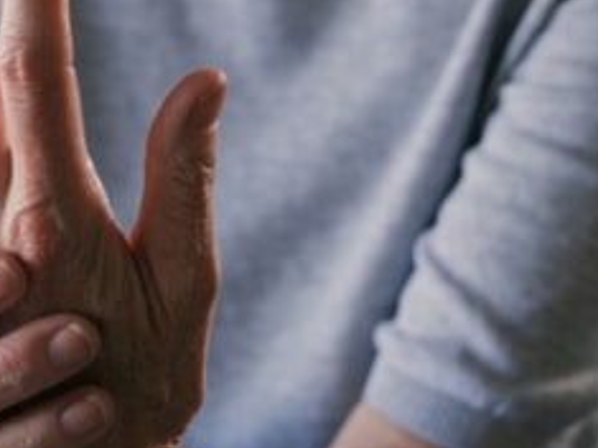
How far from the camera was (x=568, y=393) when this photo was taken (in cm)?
96

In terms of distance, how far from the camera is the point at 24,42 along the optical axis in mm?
722

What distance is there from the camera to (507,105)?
98cm

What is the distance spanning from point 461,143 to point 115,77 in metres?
0.19

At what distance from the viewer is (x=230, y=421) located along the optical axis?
1.06m

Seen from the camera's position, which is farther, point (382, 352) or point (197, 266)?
point (382, 352)

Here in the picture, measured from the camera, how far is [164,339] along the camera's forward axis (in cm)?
77

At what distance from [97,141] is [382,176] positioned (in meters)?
0.15

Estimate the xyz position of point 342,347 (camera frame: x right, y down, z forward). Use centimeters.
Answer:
(2, 6, 103)

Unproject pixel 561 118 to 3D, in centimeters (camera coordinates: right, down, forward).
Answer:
(12, -5, 95)

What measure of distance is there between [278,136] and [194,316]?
0.28 metres

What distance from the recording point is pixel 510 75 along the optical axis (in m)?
1.01

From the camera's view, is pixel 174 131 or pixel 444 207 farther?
pixel 444 207

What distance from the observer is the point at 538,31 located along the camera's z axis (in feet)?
3.28

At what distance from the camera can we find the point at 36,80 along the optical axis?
28.6 inches

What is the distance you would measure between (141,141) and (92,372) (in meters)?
0.31

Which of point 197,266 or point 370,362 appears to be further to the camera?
point 370,362

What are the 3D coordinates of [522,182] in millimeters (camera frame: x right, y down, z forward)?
(107, -20, 954)

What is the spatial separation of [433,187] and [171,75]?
6.1 inches

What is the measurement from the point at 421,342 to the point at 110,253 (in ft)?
0.80

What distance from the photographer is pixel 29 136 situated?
2.41 ft
